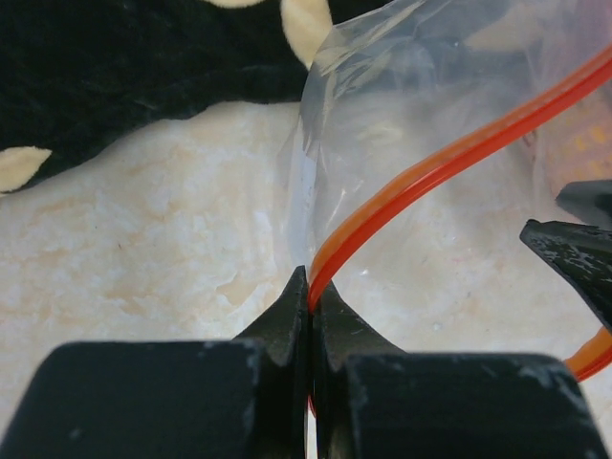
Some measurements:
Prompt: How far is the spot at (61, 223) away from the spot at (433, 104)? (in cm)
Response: 40.9 centimeters.

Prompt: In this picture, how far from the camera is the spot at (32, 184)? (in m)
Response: 0.357 meters.

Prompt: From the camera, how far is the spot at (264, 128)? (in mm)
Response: 390 millimeters.

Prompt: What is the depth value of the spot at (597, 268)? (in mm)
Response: 132 millimeters.

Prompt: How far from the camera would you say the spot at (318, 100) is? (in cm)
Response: 34.6 centimeters.

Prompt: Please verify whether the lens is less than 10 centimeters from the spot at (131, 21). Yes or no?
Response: No.

